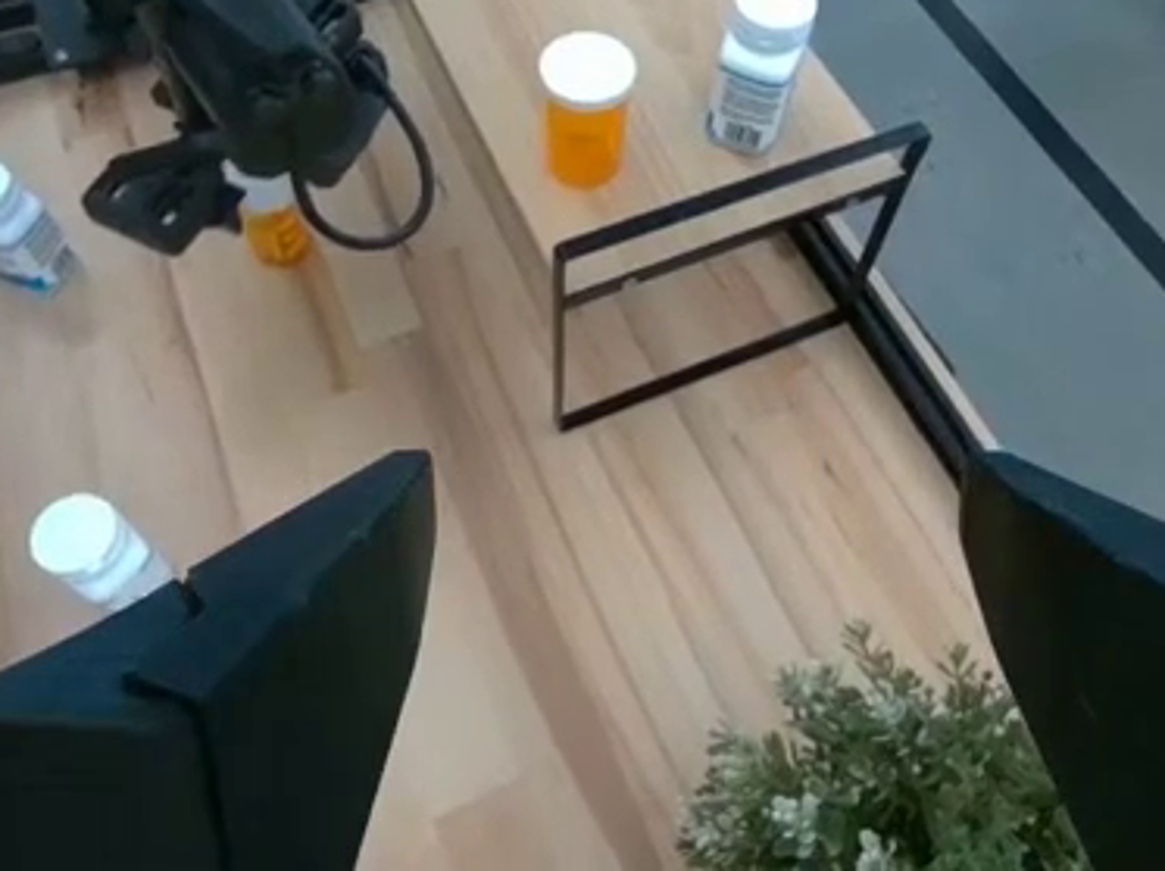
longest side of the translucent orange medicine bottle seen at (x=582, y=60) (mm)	75
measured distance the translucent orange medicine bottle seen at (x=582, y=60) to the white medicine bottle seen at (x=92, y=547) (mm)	322
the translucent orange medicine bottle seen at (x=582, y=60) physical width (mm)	36
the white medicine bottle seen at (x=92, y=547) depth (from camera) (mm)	471
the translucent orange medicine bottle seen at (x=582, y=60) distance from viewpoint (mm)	475
